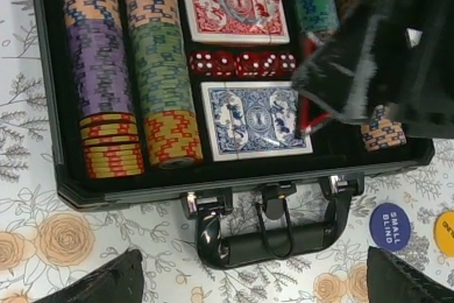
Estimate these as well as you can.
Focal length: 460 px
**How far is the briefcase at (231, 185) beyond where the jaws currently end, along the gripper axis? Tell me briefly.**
14.3 cm along the approach axis.

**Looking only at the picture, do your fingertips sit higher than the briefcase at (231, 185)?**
No.

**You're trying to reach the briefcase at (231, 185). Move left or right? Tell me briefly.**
Left!

